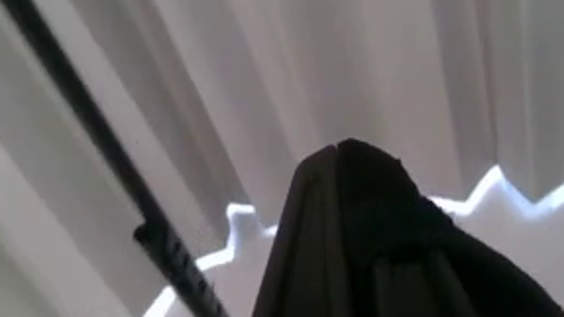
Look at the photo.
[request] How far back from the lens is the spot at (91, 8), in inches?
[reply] 40.9 in
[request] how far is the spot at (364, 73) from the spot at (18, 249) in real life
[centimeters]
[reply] 79.0 cm
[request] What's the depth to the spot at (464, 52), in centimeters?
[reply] 110.1 cm
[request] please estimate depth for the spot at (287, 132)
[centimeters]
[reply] 124.9 cm
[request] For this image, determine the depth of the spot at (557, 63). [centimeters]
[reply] 112.7 cm
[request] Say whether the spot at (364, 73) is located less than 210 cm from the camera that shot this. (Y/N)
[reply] Y
